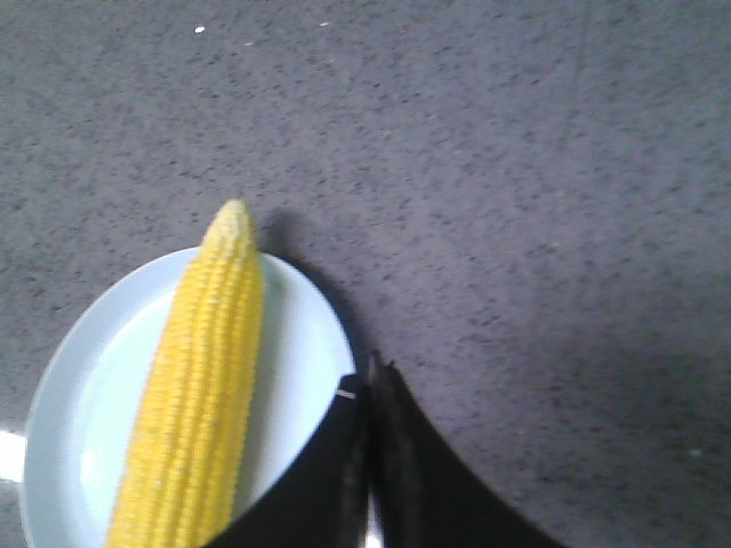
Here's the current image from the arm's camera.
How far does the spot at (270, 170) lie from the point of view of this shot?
around 334 mm

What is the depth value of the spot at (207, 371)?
around 249 mm

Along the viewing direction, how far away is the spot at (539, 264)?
around 266 mm

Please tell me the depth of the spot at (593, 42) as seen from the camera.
around 295 mm

